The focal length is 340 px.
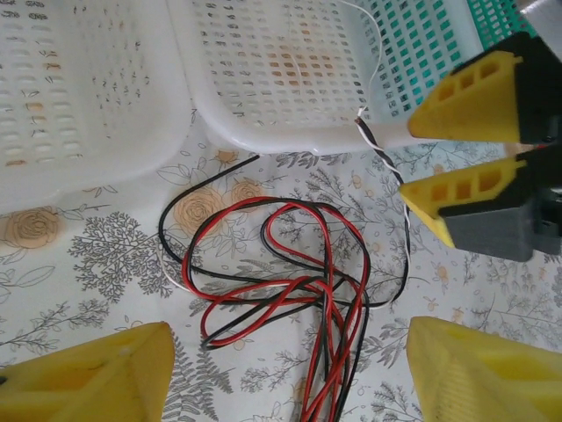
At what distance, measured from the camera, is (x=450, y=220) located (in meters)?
0.156

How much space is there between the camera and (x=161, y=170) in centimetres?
25.7

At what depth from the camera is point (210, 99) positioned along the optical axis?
0.171 m

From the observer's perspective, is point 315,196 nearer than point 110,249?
No

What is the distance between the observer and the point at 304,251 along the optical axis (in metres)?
0.297

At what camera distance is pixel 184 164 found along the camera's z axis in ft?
0.873

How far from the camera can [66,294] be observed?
0.212 meters

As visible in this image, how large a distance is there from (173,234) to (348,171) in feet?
0.589

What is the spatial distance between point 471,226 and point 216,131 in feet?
0.422

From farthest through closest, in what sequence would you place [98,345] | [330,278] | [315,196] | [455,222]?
[315,196] > [330,278] > [455,222] > [98,345]

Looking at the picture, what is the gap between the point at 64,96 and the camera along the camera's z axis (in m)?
0.232

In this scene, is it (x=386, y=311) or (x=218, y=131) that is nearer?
(x=218, y=131)

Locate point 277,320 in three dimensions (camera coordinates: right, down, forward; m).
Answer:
(-0.006, 0.086, 0.271)

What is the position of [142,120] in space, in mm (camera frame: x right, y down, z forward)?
(-71, -46, 171)

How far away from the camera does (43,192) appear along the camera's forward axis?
0.424 feet

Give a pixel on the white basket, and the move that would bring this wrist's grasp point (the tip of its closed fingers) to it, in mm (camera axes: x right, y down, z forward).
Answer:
[255, 132], offset (-16, -75, 84)

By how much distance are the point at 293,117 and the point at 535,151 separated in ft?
0.693

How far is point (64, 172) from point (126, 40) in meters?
0.091

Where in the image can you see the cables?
(290, 291)
